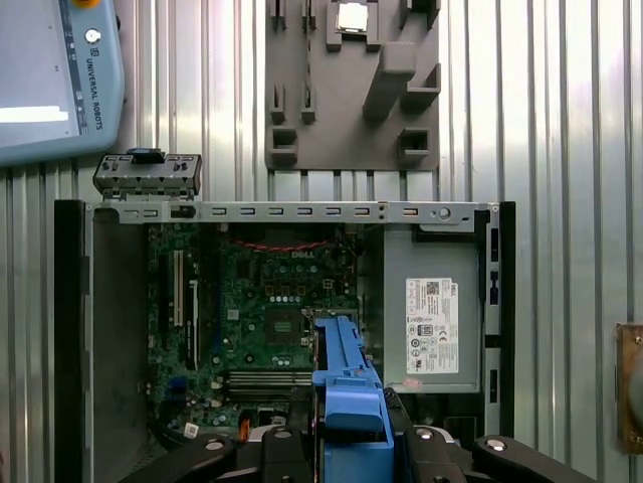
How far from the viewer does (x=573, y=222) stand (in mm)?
479

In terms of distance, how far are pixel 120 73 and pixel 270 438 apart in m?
0.467

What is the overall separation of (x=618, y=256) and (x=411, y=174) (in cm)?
27.3

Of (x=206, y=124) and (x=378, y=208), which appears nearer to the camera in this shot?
(x=378, y=208)

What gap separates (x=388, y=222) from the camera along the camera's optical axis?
309 mm

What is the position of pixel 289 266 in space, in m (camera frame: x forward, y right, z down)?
(0.461, -0.037, 0.023)

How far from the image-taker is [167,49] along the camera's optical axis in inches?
18.70

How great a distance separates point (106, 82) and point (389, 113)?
12.72 inches

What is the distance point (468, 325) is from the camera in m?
0.321

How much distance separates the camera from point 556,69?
48.0cm

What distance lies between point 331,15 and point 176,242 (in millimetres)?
319

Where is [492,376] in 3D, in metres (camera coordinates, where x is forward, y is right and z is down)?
(0.312, 0.135, 0.103)

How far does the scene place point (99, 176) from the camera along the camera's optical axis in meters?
0.343

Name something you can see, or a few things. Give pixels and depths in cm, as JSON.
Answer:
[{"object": "pendant", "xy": [50, 82], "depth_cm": 44.5}, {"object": "grey power supply", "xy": [432, 322], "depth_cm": 32.2}, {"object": "blue carrier", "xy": [347, 387], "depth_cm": 12.8}, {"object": "motherboard", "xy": [260, 312], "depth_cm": 46.1}]

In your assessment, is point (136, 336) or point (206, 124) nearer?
point (136, 336)

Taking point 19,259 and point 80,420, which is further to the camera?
point 19,259

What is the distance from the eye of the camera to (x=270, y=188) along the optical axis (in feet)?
1.568

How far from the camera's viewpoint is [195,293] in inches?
15.41
